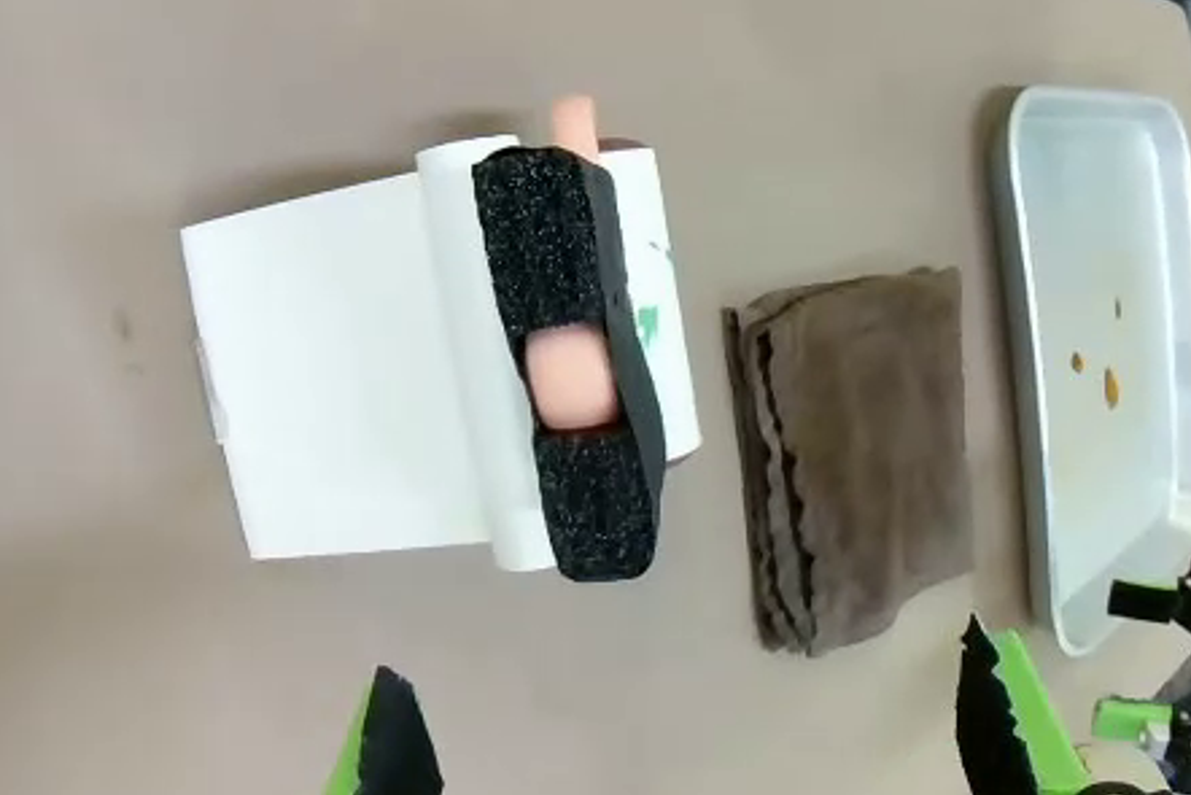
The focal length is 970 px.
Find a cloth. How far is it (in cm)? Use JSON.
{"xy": [850, 381], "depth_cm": 44.8}
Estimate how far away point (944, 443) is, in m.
0.506
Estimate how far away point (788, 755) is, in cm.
45.0
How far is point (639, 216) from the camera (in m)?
0.298
